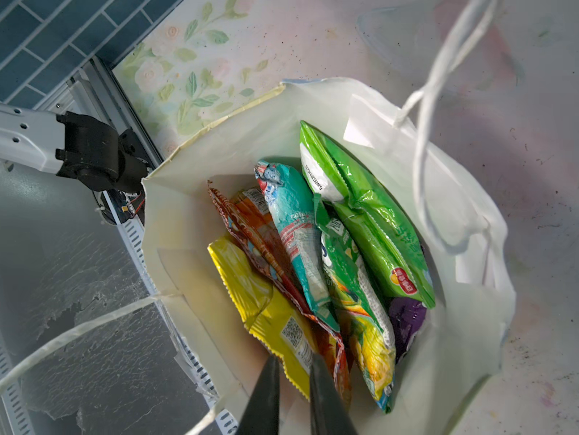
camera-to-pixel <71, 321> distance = 45.2 centimeters
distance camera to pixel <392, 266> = 19.2 centimeters
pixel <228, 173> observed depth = 22.0 centimeters
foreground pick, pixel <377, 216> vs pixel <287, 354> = Pixel <287, 354>
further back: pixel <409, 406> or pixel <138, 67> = Pixel <138, 67>
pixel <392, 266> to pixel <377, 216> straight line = 4.0 centimeters
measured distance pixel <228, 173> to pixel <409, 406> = 21.4 centimeters
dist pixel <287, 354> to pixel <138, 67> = 61.3 centimeters
